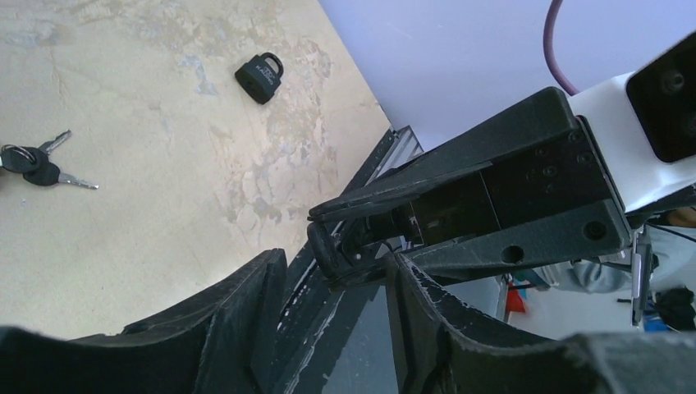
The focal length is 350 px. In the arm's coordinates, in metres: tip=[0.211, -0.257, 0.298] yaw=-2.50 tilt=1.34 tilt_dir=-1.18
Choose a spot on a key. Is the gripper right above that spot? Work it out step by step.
Key: at (49, 145)
Spot straight below the gripper: (322, 260)
Offset right in the picture ≈ -0.091 m
Offset up in the picture ≈ 0.133 m
Picture right, in the arm's axes = (cos(yaw), sin(yaw)) = (cos(-2.50), sin(-2.50)) = (-0.801, -0.598)
Picture up, in the arm's axes = (-sin(yaw), cos(yaw)) = (0.598, -0.801)
Move = offset right × picture right + offset up × picture up = -0.091 × (-0.801, -0.598) + 0.133 × (0.598, -0.801) = (0.152, -0.052) m
Goal = tip + move = (0.211, -0.257) + (0.152, -0.052) = (0.363, -0.309) m
Distance to move = √(0.152² + (-0.052)²) = 0.161 m
Lined up (within 0.02 m)? 0.161 ≥ 0.02, so no
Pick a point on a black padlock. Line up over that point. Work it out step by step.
Black padlock: at (257, 77)
Spot straight below the gripper: (322, 260)
Offset right in the picture ≈ 0.087 m (measured in the arm's xy plane; from this camera angle, the point appears left of the landing spot)
Offset up in the picture ≈ 0.309 m
Picture right, in the arm's axes = (cos(yaw), sin(yaw)) = (cos(-2.50), sin(-2.50)) = (-0.801, -0.598)
Picture up, in the arm's axes = (-sin(yaw), cos(yaw)) = (0.598, -0.801)
Move = offset right × picture right + offset up × picture up = 0.087 × (-0.801, -0.598) + 0.309 × (0.598, -0.801) = (0.115, -0.300) m
Goal = tip + move = (0.211, -0.257) + (0.115, -0.300) = (0.326, -0.557) m
Distance to move = √(0.115² + (-0.300)²) = 0.321 m
Already lined up (within 0.02 m)? 0.321 ≥ 0.02, so no
